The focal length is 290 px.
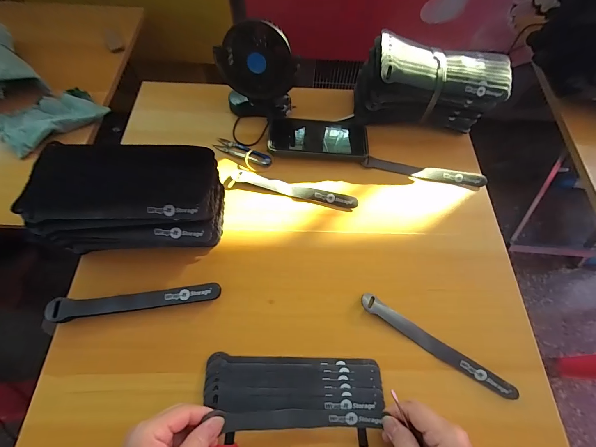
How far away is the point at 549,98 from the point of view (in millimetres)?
616

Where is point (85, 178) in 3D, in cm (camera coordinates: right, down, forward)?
(-27.8, -5.8, 37.7)

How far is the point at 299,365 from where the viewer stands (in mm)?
344

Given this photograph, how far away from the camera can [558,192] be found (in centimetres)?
104.8

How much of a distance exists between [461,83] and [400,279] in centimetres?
31.1

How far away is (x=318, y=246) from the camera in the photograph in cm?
40.0

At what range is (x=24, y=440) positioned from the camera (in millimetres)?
302

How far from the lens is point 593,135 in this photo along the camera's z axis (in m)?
0.710

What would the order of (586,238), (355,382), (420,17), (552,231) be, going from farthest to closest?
(552,231) → (586,238) → (420,17) → (355,382)

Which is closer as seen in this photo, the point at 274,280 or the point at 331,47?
the point at 274,280

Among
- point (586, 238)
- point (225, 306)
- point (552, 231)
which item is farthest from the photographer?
point (552, 231)

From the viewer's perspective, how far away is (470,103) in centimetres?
46.1

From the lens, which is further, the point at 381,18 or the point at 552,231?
the point at 552,231

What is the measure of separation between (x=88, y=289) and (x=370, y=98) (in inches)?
19.60

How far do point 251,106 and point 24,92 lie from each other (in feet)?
1.544

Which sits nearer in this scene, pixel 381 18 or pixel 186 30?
pixel 381 18

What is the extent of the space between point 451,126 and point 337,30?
51.1 centimetres

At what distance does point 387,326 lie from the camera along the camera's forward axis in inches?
14.34

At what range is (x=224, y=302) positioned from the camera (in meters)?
0.374

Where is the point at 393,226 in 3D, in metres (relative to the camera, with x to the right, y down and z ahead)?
(0.142, 0.005, 0.427)

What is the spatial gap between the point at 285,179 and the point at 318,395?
296 millimetres

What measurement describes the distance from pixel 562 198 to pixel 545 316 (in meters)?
0.436

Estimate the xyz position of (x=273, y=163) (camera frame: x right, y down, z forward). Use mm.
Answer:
(-40, -96, 464)
